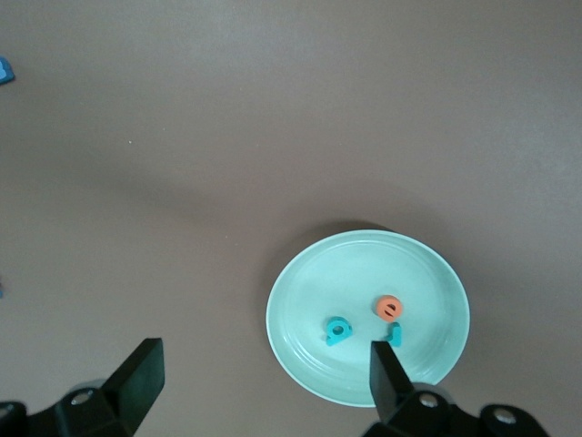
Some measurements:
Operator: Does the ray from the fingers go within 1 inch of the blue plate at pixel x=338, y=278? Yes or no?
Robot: no
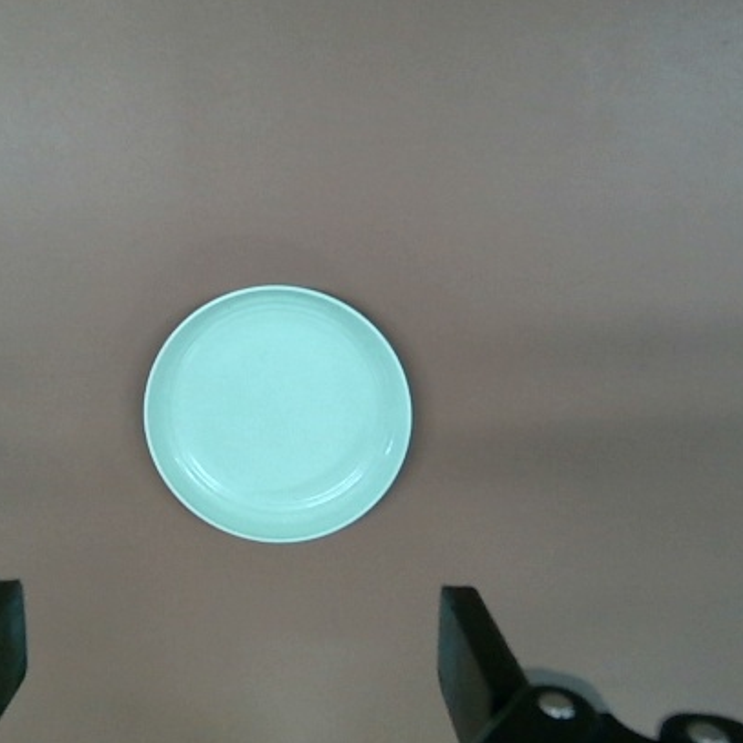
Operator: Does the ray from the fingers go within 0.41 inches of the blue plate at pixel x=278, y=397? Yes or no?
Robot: no
